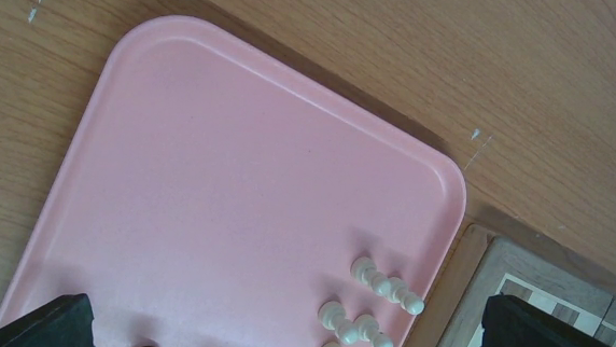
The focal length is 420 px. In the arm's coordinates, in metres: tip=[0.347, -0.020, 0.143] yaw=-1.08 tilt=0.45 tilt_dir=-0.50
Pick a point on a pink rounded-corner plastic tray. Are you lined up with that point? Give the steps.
Pink rounded-corner plastic tray: at (222, 189)
Spot straight below the gripper: (193, 192)
Offset right in the picture: about 0.015 m
Offset up in the picture: about 0.000 m
Picture right, in the arm's axes = (cos(yaw), sin(yaw)) = (cos(-1.08), sin(-1.08)) = (0.471, -0.882)
Picture up, in the arm's axes = (-sin(yaw), cos(yaw)) = (0.882, 0.471)
Move = offset right * picture right + offset up * picture up = 0.015 * (0.471, -0.882) + 0.000 * (0.882, 0.471) = (0.007, -0.013) m
New position = tip + move = (0.347, -0.020) + (0.007, -0.013) = (0.354, -0.033) m
Length of the move = sqrt(0.007^2 + (-0.013)^2) = 0.015 m
Lined up (within 0.02 m)? 0.015 < 0.02, so yes
